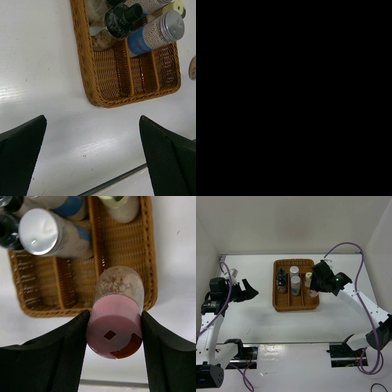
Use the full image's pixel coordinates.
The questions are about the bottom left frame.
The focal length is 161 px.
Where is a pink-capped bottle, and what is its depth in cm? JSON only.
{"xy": [116, 322], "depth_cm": 11.3}
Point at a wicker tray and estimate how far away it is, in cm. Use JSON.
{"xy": [150, 257], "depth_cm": 27.6}
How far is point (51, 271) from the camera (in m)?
0.37
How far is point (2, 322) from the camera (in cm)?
43.6
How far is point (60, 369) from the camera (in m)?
0.07
